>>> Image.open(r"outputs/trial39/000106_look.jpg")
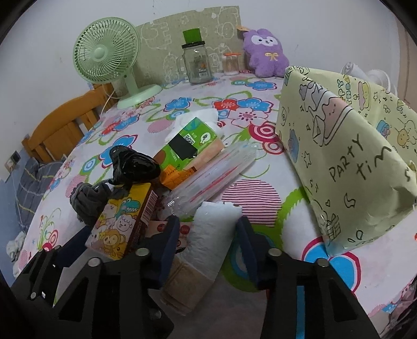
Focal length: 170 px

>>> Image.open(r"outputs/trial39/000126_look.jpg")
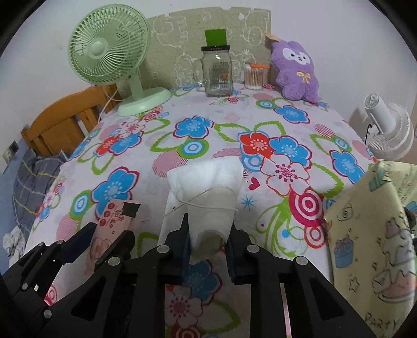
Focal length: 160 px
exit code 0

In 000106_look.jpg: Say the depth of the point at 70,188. roughly 223 millimetres
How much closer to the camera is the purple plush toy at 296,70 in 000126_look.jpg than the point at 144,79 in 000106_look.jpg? 259 millimetres
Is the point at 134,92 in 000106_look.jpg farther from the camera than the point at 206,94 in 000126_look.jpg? yes
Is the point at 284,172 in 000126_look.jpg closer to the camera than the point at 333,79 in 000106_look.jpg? no
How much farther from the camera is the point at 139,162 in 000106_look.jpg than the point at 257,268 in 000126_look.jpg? 69 millimetres
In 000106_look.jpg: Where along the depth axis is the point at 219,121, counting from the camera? roughly 266 millimetres
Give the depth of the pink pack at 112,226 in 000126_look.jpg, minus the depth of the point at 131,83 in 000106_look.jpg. -337 millimetres
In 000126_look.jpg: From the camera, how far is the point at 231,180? roughly 112 millimetres
